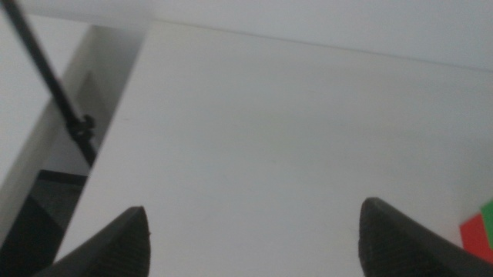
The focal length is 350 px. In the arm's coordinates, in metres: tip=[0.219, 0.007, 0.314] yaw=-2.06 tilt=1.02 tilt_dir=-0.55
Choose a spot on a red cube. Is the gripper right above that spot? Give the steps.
Red cube: pixel (478, 235)
Where the gripper would land: below the picture
Gap right in the picture ≈ 0.291 m
Gap up in the picture ≈ 0.100 m
Picture right, in the arm's axes = (cos(yaw), sin(yaw)) = (cos(-2.06), sin(-2.06)) = (-0.470, -0.883)
Picture up, in the arm's axes = (-sin(yaw), cos(yaw)) = (0.883, -0.470)
Move = gap right × picture right + gap up × picture up = 0.291 × (-0.470, -0.883) + 0.100 × (0.883, -0.470) = (-0.048, -0.304) m
Goal = tip + move = (0.219, 0.007) + (-0.048, -0.304) = (0.171, -0.297) m
Length of the move = √((-0.048)² + (-0.304)²) = 0.308 m
Lined up (within 0.02 m)? 0.308 ≥ 0.02, so no
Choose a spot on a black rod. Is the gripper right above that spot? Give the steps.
Black rod: pixel (54, 85)
Where the gripper would land: below the picture
Gap right in the picture ≈ -0.230 m
Gap up in the picture ≈ 0.284 m
Picture right, in the arm's axes = (cos(yaw), sin(yaw)) = (cos(-2.06), sin(-2.06)) = (-0.470, -0.883)
Picture up, in the arm's axes = (-sin(yaw), cos(yaw)) = (0.883, -0.470)
Move = gap right × picture right + gap up × picture up = -0.230 × (-0.470, -0.883) + 0.284 × (0.883, -0.470) = (0.359, 0.070) m
Goal = tip + move = (0.219, 0.007) + (0.359, 0.070) = (0.578, 0.077) m
Length of the move = √(0.359² + 0.070²) = 0.366 m
Lined up (within 0.02 m)? 0.366 ≥ 0.02, so no
